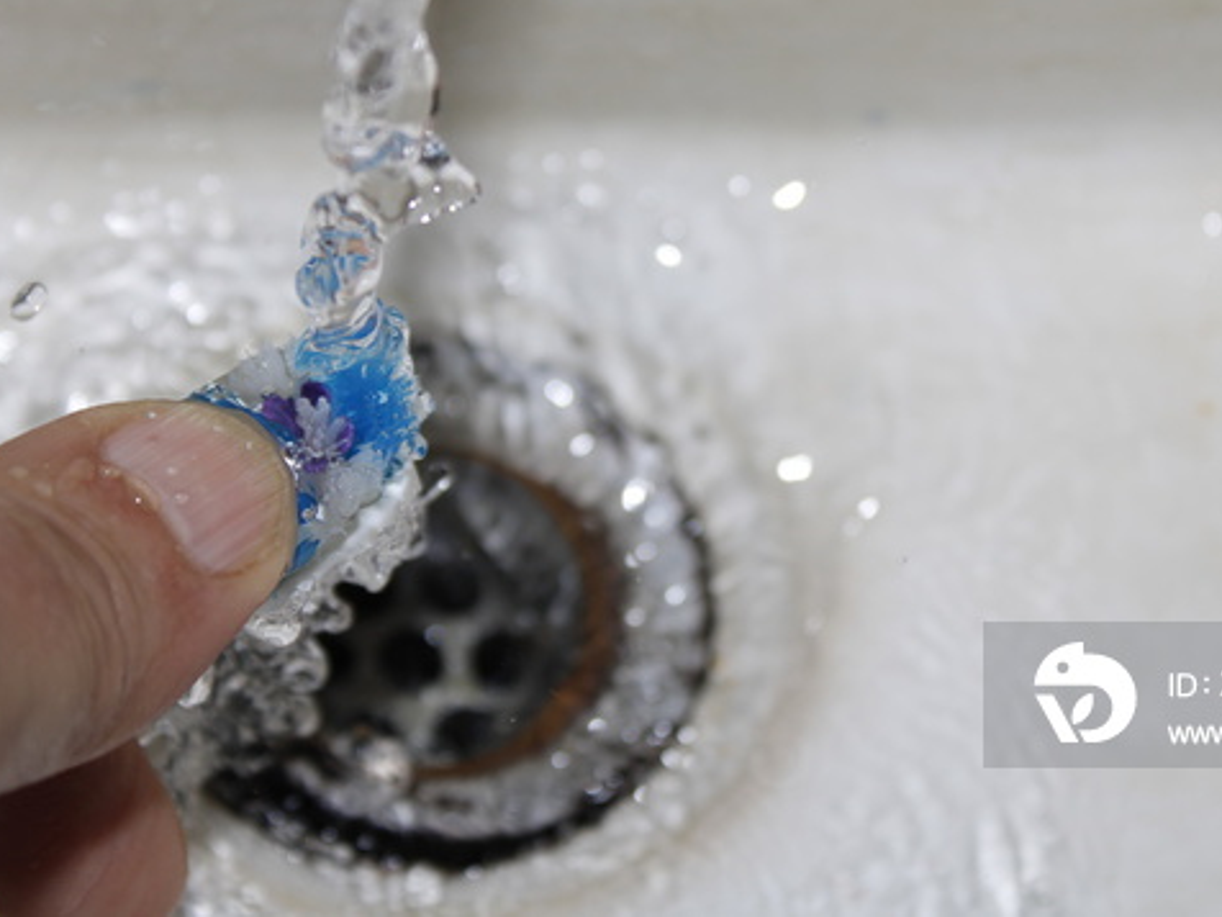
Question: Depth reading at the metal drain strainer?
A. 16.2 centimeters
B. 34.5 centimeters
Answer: B

